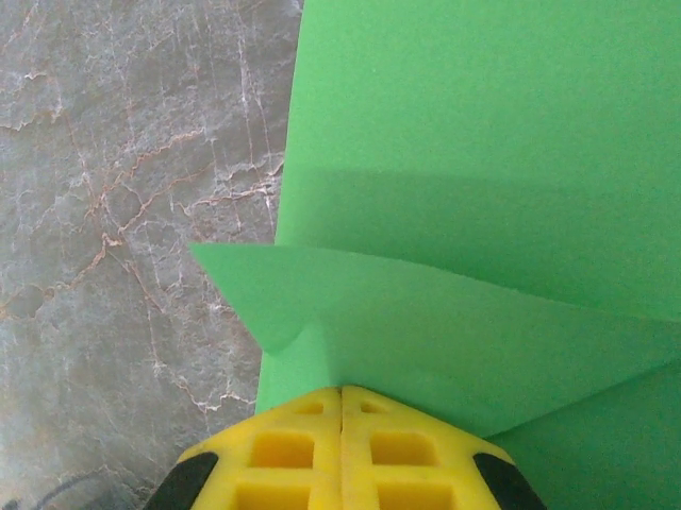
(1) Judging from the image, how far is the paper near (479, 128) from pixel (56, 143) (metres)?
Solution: It's about 0.183m.
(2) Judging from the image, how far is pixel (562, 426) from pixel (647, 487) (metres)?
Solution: It's about 0.013m.
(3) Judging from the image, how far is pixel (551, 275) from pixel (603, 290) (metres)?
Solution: It's about 0.008m.
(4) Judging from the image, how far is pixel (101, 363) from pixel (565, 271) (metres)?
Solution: It's about 0.169m.
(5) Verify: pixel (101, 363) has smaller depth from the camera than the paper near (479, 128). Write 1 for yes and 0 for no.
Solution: 0
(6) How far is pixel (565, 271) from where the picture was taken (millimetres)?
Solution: Around 66mm.
